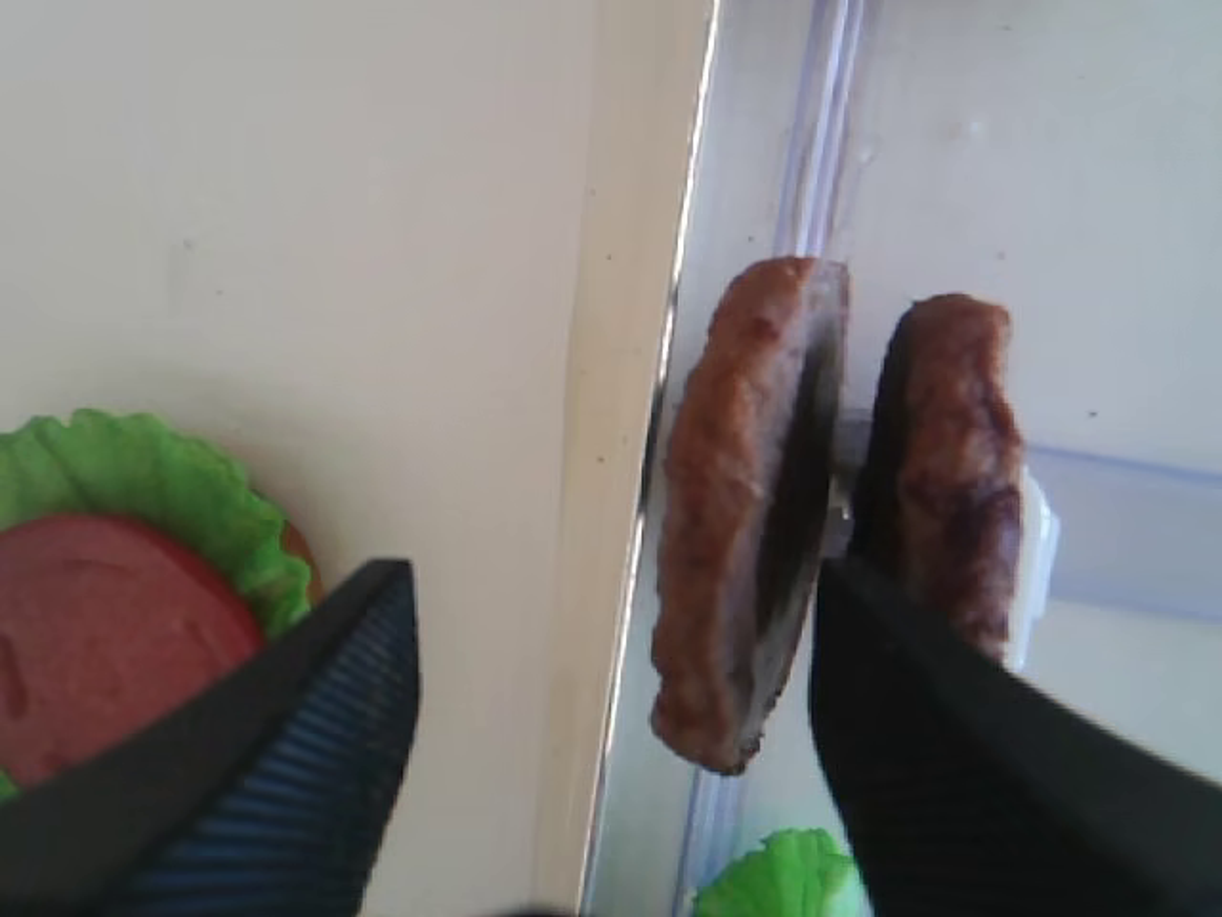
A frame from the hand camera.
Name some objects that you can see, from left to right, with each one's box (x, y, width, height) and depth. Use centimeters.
- green lettuce leaf: [0, 409, 311, 229], 22.7 cm
- clear plastic container: [586, 0, 636, 917], 20.4 cm

